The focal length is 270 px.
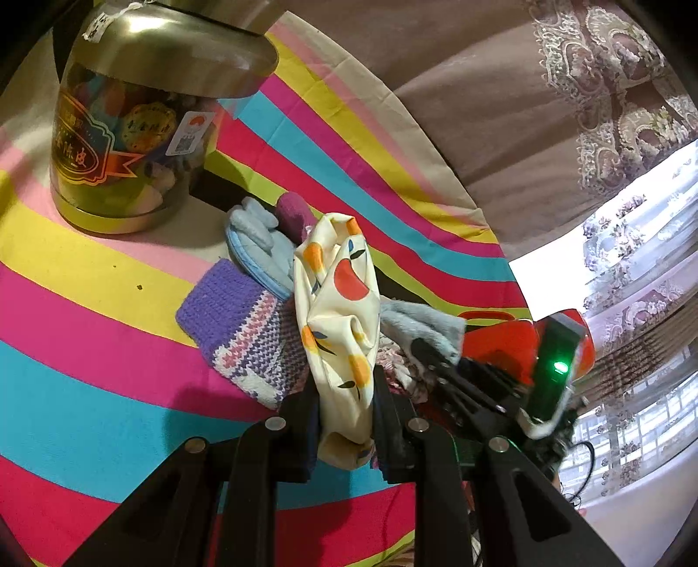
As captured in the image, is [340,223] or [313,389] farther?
[340,223]

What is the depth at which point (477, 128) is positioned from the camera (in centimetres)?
39.5

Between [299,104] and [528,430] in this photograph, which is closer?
[528,430]

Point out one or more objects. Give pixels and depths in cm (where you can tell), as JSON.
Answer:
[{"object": "cream scarf", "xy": [338, 314], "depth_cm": 10.7}, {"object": "clear jar", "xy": [130, 144]}, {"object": "striped tablecloth", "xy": [87, 305]}]

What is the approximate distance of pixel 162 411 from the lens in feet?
0.394

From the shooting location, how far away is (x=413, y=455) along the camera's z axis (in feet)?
0.218

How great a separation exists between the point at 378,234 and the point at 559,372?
369 millimetres

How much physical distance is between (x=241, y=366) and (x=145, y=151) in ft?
0.454

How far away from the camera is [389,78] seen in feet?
1.100

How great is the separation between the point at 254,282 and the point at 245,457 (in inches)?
5.73

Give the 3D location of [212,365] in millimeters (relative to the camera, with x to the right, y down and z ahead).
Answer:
(-83, 42, 152)

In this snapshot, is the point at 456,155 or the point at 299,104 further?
the point at 456,155

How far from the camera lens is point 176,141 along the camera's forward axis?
0.101m

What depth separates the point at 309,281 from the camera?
4.36 inches

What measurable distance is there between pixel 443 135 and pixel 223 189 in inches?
16.77

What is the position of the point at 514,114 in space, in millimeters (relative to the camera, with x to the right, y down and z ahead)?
(326, -353, 339)

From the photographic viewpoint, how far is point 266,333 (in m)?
0.171

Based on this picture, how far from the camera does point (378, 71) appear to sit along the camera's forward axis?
32.2 centimetres
